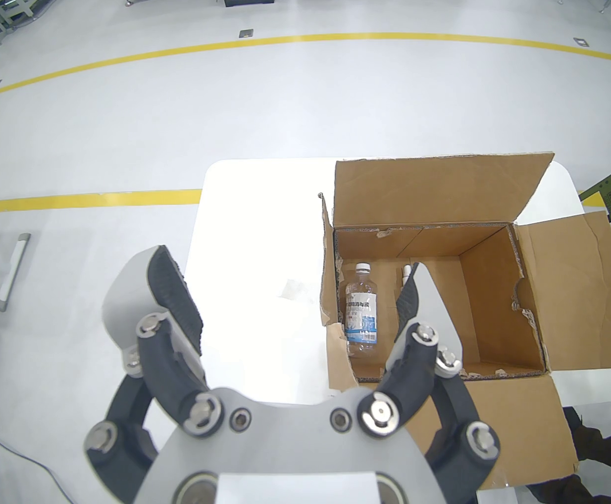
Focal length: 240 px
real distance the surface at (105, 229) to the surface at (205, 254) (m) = 1.19
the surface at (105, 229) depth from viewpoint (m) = 1.29
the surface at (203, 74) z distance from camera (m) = 1.69
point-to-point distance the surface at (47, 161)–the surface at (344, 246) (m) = 2.27
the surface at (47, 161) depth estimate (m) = 1.49
